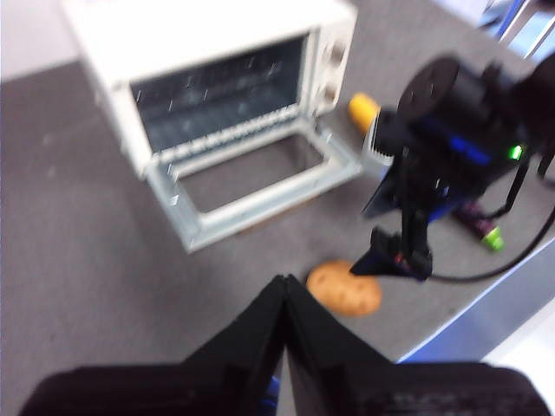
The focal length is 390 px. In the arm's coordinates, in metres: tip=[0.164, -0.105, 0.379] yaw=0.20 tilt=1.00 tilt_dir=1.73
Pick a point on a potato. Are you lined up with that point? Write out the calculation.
Potato: pixel (344, 289)
Spot straight below the gripper: below the image
Offset right in the image ≈ 0.095 m
Offset up in the image ≈ 0.164 m
Image right, in the arm's axes = (cos(yaw), sin(yaw)) = (cos(0.20), sin(0.20)) = (0.980, 0.199)
Image up, in the arm's axes = (-sin(yaw), cos(yaw)) = (-0.199, 0.980)
Move = offset right × image right + offset up × image up = 0.095 × (0.980, 0.199) + 0.164 × (-0.199, 0.980) = (0.060, 0.180) m
New position = tip + move = (0.164, -0.105) + (0.060, 0.180) = (0.224, 0.075) m
Distance to move = √(0.060² + 0.180²) = 0.190 m
Lined up (within 0.02 m)? 0.190 ≥ 0.02, so no
